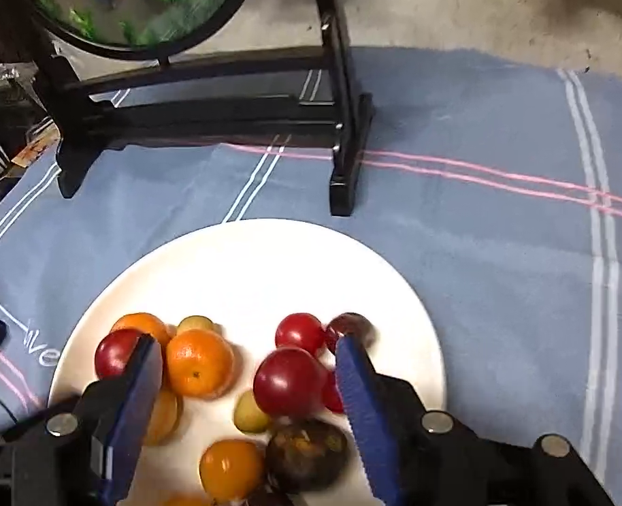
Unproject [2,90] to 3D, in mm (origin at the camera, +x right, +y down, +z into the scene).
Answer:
(-1196, -645, 1226)

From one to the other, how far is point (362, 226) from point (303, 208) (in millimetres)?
56

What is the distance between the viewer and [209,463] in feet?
0.66

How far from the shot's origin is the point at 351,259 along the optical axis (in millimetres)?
277

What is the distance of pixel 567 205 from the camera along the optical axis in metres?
0.28

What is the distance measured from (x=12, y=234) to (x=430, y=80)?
517 mm

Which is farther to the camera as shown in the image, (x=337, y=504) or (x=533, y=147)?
(x=533, y=147)

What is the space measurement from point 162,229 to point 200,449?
205mm

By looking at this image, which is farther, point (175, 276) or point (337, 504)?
point (175, 276)

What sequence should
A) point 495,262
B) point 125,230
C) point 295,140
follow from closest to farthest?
1. point 495,262
2. point 125,230
3. point 295,140

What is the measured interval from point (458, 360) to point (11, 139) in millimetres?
1858

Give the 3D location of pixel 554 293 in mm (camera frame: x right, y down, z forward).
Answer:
(165, 28, 248)

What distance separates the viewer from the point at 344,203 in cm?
33.7

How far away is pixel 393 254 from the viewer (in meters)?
0.30

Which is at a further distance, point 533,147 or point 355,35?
point 355,35

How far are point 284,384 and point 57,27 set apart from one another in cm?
40.6

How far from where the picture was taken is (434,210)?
1.037ft

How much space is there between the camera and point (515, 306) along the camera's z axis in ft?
0.83

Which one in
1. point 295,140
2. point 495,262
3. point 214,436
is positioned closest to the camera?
point 214,436

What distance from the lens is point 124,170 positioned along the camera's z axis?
0.43 m

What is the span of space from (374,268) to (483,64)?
0.31 metres

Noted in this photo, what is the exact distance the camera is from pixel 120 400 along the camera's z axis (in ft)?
0.28

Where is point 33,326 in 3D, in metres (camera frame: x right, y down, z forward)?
(-0.246, 0.070, 0.313)
